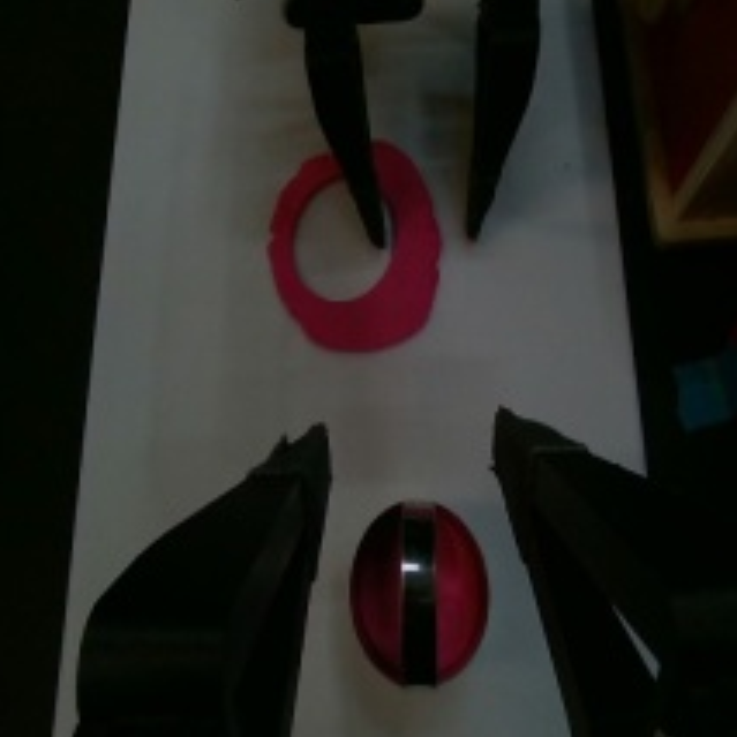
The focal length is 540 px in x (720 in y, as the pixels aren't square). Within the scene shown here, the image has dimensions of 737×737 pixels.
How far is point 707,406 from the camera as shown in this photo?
0.239 metres

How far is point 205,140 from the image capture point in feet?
0.962

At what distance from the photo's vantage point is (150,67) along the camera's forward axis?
308 millimetres

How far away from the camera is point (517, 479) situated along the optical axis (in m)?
0.127

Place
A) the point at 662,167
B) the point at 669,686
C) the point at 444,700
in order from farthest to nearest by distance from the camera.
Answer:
the point at 662,167
the point at 444,700
the point at 669,686

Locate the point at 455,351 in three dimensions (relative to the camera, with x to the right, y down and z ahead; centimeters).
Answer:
(4.1, -0.6, 25.5)

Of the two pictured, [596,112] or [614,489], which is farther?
[596,112]

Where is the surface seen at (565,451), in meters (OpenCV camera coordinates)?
(0.042, 0.013, 0.114)

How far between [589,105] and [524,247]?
7.1cm

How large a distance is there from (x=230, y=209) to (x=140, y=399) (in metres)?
0.085

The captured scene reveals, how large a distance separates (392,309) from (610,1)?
0.587ft

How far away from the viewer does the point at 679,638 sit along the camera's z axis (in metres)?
0.068

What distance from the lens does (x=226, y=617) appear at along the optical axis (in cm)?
7.2

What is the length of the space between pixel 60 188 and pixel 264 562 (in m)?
0.274

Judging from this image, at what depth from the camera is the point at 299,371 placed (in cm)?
25.9

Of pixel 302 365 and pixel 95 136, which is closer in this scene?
pixel 302 365

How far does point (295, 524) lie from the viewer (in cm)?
10.8

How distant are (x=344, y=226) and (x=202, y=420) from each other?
3.91 inches

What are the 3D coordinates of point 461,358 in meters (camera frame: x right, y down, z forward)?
(0.044, -0.004, 0.254)

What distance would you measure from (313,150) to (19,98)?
0.573ft

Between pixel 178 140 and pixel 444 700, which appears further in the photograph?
pixel 178 140

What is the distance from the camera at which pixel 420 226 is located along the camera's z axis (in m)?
0.268

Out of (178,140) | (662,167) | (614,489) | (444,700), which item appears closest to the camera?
(614,489)
